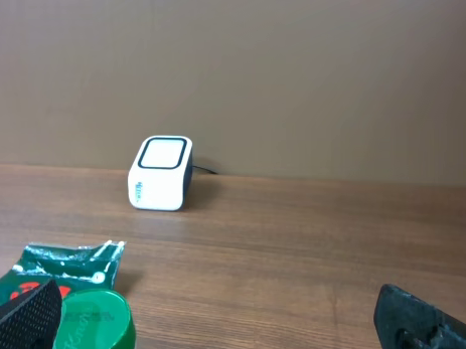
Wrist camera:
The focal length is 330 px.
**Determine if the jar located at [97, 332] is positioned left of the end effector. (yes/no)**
yes

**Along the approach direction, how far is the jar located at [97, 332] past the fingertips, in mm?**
The jar located at [97, 332]: 43 millimeters.

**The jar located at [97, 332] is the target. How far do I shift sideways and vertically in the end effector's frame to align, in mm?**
The gripper should go 60 millimeters left and 65 millimeters down.

